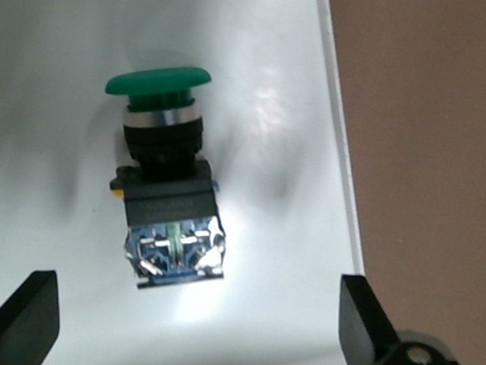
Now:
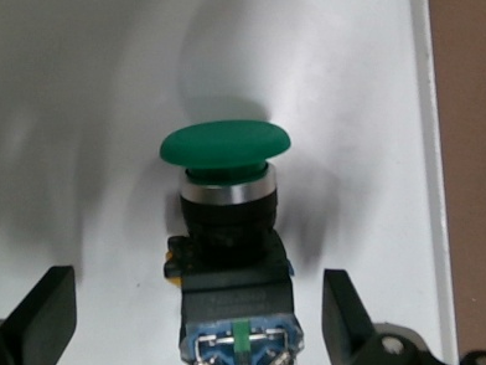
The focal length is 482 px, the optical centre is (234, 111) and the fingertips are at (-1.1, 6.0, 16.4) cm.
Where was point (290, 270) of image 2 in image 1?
[214, 183]
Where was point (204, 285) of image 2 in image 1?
[142, 194]
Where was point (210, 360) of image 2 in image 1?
[150, 259]
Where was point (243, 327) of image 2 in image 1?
[176, 229]
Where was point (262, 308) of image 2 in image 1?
[190, 213]
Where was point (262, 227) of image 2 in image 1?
[188, 146]
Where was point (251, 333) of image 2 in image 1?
[182, 235]
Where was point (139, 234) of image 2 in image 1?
[93, 164]
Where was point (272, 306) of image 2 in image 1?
[198, 211]
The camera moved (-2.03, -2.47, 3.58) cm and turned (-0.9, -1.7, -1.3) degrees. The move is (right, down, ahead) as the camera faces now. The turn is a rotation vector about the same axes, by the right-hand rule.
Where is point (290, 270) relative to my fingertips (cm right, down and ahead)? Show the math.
Same point in image 1: (214, 183)
Lens distortion: small
Corrected for the turn = (214, 183) rotated by (0.9, 1.7, 1.3) degrees = (227, 175)
Parallax in y = 175 − 270 = -95 px
Pixels from centre = 175 − 111 = 64 px
Depth = (focal length × move down − pixels from centre × move ahead) / parallax = (482 × (-2.47) − 64 × 3.58) / (-95) = (-1190.54 − 229.12) / (-95) = -1419.66 / (-95) = 14.9 cm
Right of the camera = (x − centre x) × depth / focal length = (290 − 234) × 14.9 / 482 = 1.7 cm
Down from the camera = (y − centre y) × depth / focal length = (270 − 111) × 14.9 / 482 = 4.9 cm
Offset = (right, down, depth) − fingertips = (1.7, 4.9, 14.9) − (-1.1, 6.0, 16.4) = (2.8, -1.1, -1.5) cm
Is that point where the fingertips would close? maybe
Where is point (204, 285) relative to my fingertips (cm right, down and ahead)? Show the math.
Same point in image 1: (142, 194)
Lens distortion: small
Corrected for the turn = (142, 194) rotated by (0.9, 1.7, 1.3) degrees = (155, 184)
Parallax in y = 184 − 285 = -101 px
Pixels from centre = 184 − 111 = 73 px
Depth = (focal length × move down − pixels from centre × move ahead) / parallax = (482 × (-2.47) − 73 × 3.58) / (-101) = (-1190.54 − 261.34) / (-101) = -1451.88 / (-101) = 14.4 cm
Right of the camera = (x − centre x) × depth / focal length = (204 − 234) × 14.4 / 482 = -0.9 cm
Down from the camera = (y − centre y) × depth / focal length = (285 − 111) × 14.4 / 482 = 5.2 cm
Offset = (right, down, depth) − fingertips = (-0.9, 5.2, 14.4) − (-1.1, 6.0, 16.4) = (0.2, -0.8, -2.0) cm
Is that point where the fingertips would close? yes
